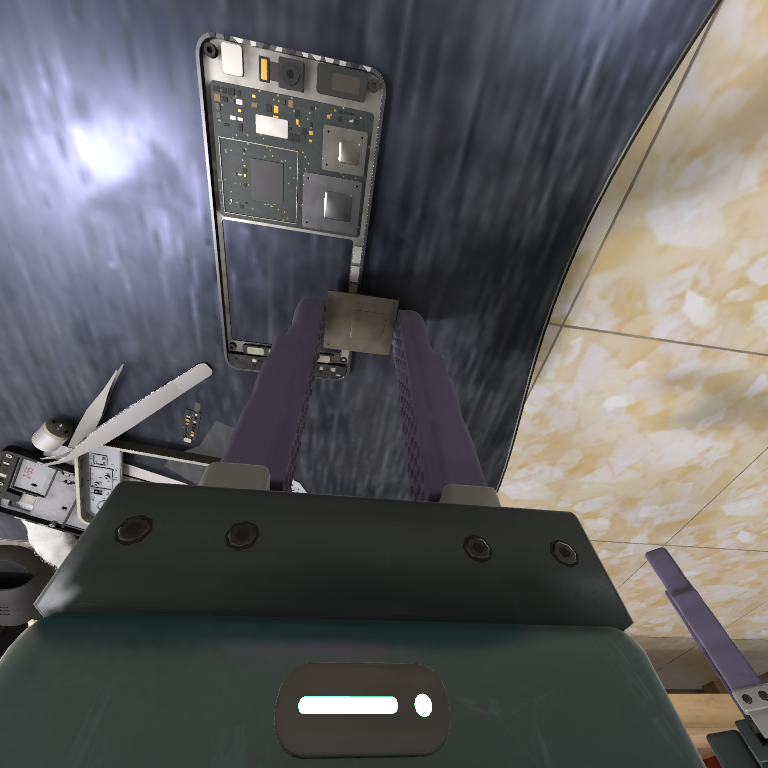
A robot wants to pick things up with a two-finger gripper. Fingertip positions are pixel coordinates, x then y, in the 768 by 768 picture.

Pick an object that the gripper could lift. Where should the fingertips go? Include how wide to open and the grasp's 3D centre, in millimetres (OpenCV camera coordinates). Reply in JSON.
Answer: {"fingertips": [[106, 393], [155, 430]], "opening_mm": 33, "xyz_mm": [-147, 17, 213]}

